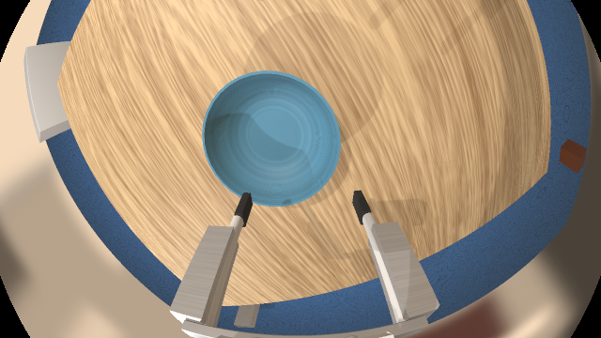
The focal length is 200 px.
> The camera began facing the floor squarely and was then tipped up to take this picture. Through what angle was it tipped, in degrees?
25
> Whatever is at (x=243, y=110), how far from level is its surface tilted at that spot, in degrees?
36
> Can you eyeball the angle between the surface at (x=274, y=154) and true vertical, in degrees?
90
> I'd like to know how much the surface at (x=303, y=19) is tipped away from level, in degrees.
0
